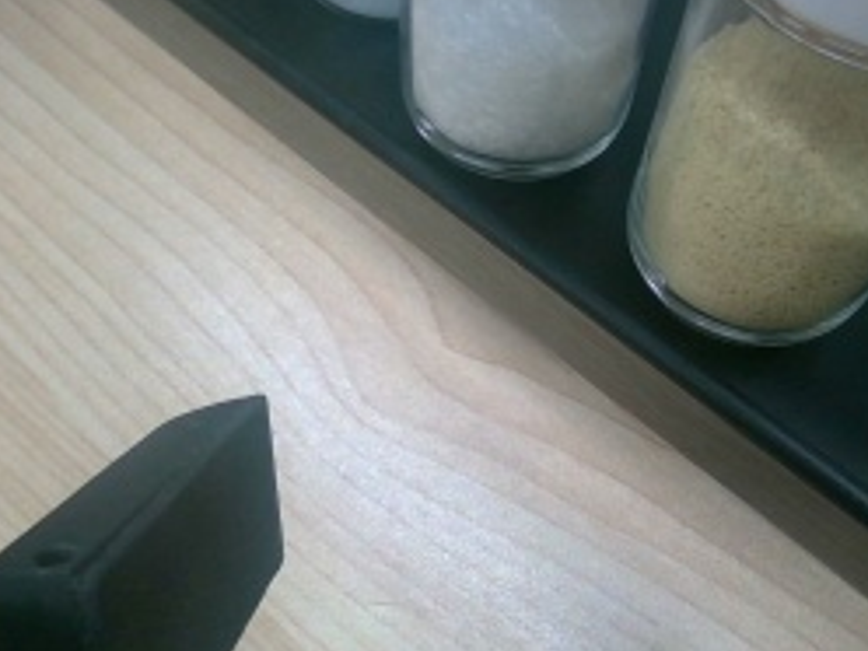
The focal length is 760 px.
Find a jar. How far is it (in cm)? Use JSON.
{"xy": [519, 26], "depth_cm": 14.5}
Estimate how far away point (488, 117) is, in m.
0.161
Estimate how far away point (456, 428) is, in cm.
16.2
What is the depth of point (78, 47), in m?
0.208
